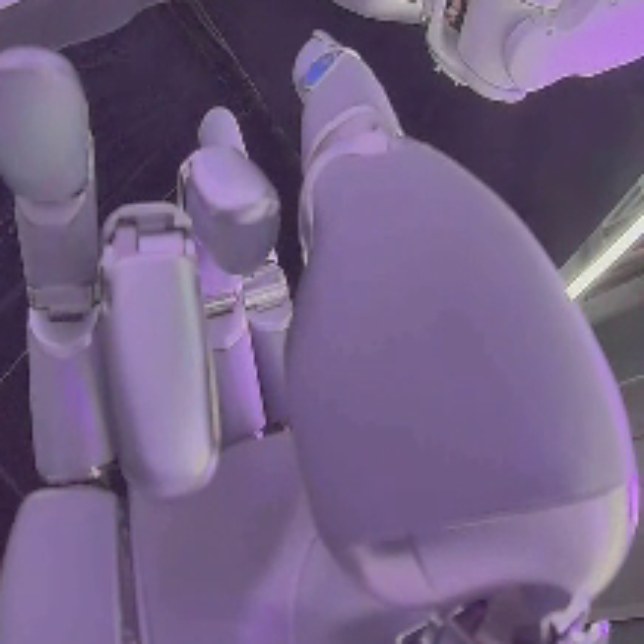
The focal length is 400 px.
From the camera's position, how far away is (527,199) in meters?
1.059

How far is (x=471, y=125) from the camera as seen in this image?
0.964 m

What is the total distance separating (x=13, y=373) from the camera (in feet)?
1.841

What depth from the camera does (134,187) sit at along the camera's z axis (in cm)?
71.1

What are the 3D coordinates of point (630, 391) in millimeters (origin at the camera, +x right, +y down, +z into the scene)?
(2021, 495, 2211)

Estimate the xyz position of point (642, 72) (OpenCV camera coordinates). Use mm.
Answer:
(961, -527, 834)

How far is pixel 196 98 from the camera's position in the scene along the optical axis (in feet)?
2.676

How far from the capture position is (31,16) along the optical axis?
17.5cm

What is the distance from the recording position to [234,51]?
0.874 meters

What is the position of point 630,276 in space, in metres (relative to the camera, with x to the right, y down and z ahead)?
(1.976, -0.119, 2.107)

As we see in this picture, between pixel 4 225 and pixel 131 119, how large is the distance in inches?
11.94

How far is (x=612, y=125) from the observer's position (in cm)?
92.9

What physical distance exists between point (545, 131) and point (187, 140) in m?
0.954

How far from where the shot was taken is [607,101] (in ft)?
2.940
